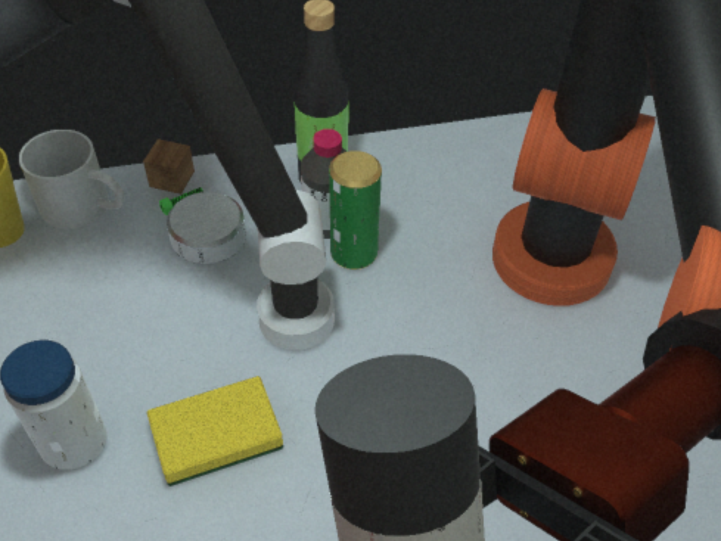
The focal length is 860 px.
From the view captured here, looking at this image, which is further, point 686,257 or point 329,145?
point 329,145

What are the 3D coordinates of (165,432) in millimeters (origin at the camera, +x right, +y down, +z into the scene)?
(-181, 151, 791)

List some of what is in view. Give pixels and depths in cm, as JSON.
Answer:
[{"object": "bottle", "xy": [410, 534], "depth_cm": 31.0}, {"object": "can", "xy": [354, 208], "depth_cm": 87.6}, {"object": "cube", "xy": [168, 165], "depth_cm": 99.7}, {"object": "jar", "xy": [53, 404], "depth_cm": 70.9}]

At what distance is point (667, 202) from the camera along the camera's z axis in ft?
3.381

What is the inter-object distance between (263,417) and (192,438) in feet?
0.222

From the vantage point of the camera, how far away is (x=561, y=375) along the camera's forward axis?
86.9cm

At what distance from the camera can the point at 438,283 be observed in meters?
0.944

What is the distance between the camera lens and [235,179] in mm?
717

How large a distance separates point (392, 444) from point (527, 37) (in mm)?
2211

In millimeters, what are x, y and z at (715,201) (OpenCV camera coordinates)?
(218, -42, 527)

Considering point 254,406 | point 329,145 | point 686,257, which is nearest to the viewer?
point 686,257

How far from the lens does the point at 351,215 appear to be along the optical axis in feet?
2.901

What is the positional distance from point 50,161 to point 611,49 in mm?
633

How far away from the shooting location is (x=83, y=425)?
75.2 cm

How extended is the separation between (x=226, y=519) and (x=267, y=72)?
5.392 feet

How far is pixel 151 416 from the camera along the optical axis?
2.629 ft

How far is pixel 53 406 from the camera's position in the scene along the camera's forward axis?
2.328 ft
